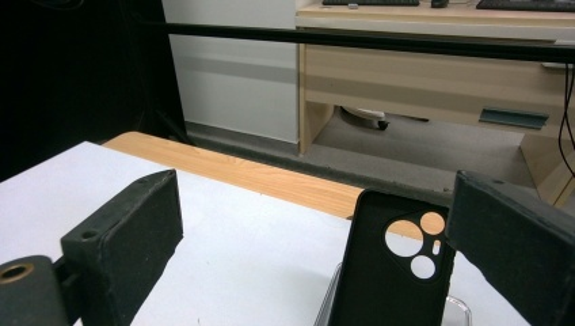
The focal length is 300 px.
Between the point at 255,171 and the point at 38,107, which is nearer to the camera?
the point at 255,171

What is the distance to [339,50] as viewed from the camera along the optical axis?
1.313 meters

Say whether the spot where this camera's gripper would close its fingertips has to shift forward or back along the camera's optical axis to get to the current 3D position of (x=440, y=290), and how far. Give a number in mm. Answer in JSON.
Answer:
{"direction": "forward", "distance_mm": 105}

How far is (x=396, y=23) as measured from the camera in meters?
1.107

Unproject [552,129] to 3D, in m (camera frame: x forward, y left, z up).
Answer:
(1.117, -1.015, 0.125)

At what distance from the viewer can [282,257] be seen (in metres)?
0.341

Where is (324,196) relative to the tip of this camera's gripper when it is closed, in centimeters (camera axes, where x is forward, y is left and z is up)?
(34.9, -5.0, -4.6)

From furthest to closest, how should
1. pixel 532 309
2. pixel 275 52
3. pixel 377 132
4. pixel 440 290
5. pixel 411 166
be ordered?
pixel 377 132 → pixel 411 166 → pixel 275 52 → pixel 440 290 → pixel 532 309

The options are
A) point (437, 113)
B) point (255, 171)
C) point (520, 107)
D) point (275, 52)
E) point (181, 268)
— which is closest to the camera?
point (181, 268)

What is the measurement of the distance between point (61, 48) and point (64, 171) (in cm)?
101.7

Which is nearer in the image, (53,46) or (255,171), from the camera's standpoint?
(255,171)

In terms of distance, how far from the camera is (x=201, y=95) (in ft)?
5.805

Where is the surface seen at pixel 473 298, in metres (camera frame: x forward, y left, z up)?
(0.293, -0.188, -0.136)

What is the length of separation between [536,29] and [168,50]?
143.7 centimetres

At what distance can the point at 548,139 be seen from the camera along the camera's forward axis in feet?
4.068

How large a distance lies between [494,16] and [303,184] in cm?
106.6

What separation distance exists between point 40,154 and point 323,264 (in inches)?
55.50

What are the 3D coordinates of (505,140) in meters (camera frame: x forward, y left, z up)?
(1.779, -1.329, 0.133)

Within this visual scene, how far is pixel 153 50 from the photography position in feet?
4.609

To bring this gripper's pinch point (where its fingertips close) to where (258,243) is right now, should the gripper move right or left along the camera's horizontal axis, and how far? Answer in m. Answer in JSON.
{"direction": "left", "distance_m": 0.044}

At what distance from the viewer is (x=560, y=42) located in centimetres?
95.0

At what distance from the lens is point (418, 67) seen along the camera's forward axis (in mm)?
1209

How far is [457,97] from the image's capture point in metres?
1.207

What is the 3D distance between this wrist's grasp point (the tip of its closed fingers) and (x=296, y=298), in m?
0.229

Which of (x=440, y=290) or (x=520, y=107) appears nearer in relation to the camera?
(x=440, y=290)

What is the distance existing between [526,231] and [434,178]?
1591 millimetres

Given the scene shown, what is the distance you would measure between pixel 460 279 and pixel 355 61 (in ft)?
3.793
